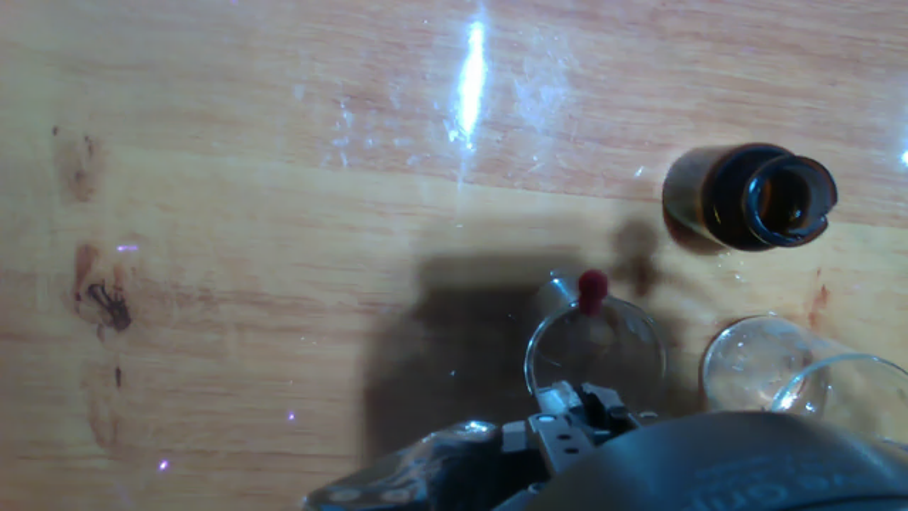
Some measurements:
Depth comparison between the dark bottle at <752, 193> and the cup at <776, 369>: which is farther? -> the cup
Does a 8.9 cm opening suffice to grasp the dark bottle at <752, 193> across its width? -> yes
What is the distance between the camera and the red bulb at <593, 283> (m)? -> about 0.404 m
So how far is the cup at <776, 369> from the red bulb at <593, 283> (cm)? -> about 13.0 cm
